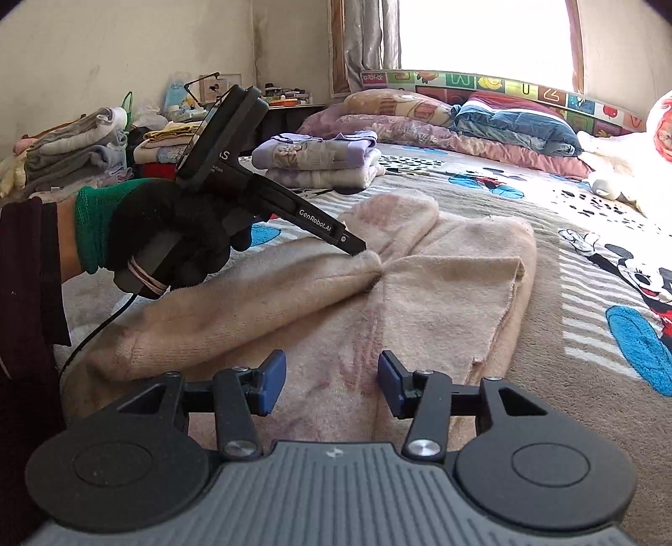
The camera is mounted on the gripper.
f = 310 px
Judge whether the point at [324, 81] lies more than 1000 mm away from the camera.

yes

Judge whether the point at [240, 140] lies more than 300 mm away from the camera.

no

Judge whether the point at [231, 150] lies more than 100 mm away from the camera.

yes

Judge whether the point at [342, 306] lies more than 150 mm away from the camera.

yes

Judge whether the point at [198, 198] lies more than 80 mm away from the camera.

yes

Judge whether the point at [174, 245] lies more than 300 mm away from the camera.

no

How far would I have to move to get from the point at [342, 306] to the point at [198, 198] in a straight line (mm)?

About 130 mm.

